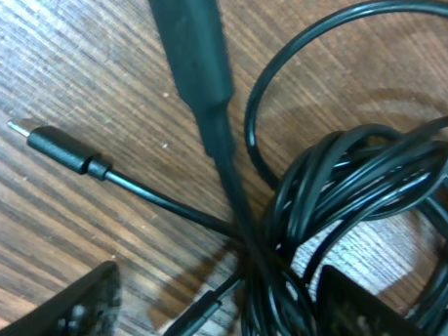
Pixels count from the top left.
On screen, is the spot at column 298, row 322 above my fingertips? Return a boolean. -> false
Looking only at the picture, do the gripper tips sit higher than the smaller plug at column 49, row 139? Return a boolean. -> false
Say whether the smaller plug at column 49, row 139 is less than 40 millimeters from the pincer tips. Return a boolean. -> false
